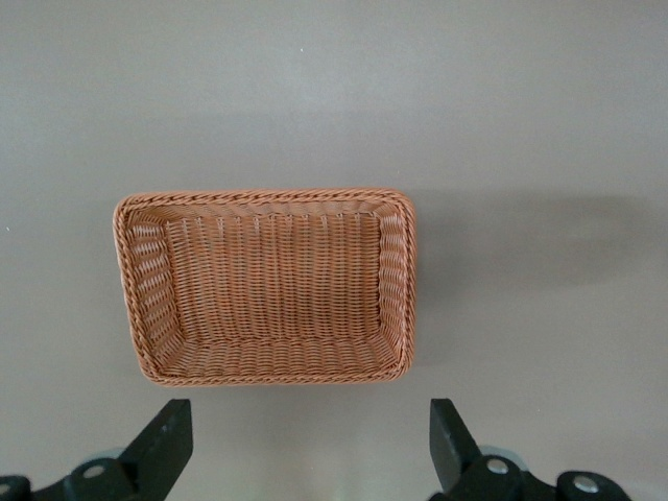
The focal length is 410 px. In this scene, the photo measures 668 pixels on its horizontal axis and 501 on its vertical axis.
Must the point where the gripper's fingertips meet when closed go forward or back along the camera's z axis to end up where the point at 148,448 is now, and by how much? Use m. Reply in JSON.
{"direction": "back", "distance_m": 0.047}

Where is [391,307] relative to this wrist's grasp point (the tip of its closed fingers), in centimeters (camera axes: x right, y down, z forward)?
(8.0, 0.5, 35.3)

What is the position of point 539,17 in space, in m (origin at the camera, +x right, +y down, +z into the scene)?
(0.232, -0.274, 0.461)

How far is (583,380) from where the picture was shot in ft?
1.915

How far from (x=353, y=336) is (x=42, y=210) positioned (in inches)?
17.00

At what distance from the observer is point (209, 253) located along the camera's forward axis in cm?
52.1

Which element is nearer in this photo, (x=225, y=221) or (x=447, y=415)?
(x=447, y=415)

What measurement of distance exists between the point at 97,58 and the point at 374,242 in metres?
0.391

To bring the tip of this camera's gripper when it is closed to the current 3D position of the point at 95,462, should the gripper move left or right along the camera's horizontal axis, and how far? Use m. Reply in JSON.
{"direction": "left", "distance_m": 0.054}

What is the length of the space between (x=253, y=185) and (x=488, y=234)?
30.9cm

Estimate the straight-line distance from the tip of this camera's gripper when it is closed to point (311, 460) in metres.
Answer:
0.513

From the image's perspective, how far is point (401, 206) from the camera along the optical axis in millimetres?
453

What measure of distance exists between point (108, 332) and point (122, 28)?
0.383 meters

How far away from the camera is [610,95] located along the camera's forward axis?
48.4 cm

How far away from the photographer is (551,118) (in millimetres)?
490

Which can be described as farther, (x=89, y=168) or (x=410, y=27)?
(x=89, y=168)

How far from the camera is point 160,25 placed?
456mm

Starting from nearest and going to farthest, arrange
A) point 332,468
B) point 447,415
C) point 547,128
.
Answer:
point 447,415
point 547,128
point 332,468

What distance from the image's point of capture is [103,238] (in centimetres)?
51.9

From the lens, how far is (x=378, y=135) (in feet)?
1.614

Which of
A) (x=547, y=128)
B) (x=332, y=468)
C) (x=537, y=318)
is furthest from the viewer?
(x=332, y=468)

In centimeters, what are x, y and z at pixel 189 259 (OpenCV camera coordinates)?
(-19.1, 0.5, 52.2)

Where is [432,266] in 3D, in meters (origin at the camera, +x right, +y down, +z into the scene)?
(0.126, 0.015, 0.536)

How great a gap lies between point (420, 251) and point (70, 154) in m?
0.453

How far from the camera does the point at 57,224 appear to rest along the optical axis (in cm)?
51.3

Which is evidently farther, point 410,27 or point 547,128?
point 547,128

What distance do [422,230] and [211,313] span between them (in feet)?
0.986
